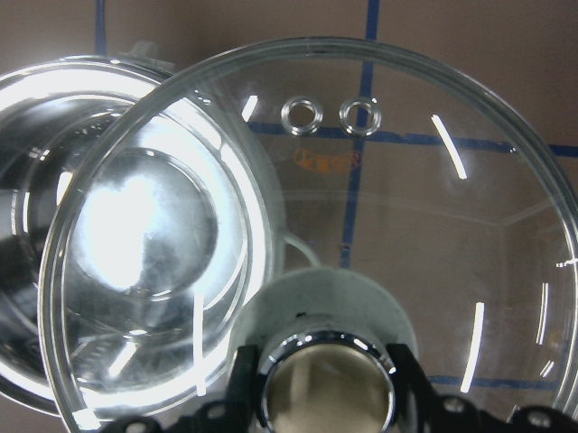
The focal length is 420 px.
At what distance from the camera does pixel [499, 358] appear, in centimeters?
It's 42.3 cm away.

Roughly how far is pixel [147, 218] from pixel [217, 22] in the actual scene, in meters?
Best guess: 0.187 m.

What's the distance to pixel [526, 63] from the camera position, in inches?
Depth: 14.8 in.

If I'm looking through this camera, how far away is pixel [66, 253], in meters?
Depth: 0.191 m.

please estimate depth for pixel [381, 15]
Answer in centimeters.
37.1 cm, roughly.

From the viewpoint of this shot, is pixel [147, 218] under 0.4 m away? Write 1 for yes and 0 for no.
1

